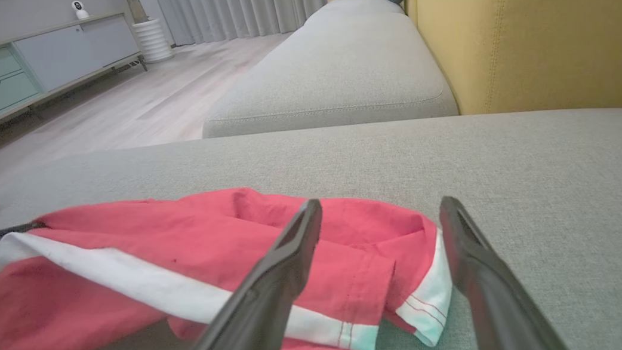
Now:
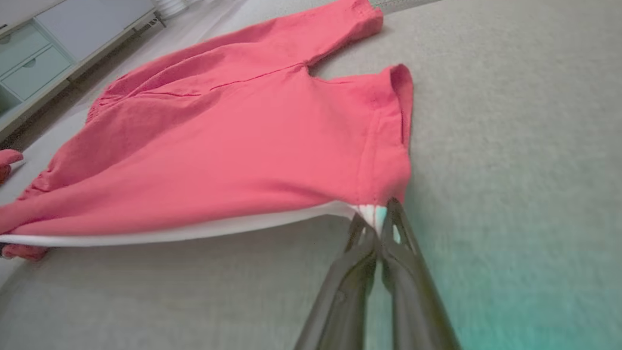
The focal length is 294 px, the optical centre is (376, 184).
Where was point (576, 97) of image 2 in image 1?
[499, 232]
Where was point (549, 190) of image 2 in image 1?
hidden
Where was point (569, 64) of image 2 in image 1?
[497, 204]
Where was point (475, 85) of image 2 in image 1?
[431, 211]
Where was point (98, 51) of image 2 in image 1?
[71, 83]
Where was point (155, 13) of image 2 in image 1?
[139, 56]
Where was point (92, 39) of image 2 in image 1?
[67, 71]
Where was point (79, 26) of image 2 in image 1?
[57, 57]
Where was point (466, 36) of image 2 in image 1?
[428, 165]
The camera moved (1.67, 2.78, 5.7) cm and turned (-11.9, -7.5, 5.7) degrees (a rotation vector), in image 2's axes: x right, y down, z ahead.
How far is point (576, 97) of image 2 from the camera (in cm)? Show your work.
In image 1: (499, 232)
Lens distortion: small
Corrected for the turn = (499, 232) rotated by (11.9, 7.5, -5.7) degrees = (547, 157)
Parallax in y = 157 − 97 = 60 px
Pixels from centre = 157 − 184 = -27 px
Depth = (focal length × move down − pixels from centre × move ahead) / parallax = (294 × 2.78 − (-27) × 5.7) / 60 = (817.32 − (-153.9)) / 60 = 971.22 / 60 = 16.2 cm
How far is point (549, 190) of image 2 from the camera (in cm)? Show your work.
In image 1: hidden, so can't triangulate
Depth by eye ≈ 13.0 cm
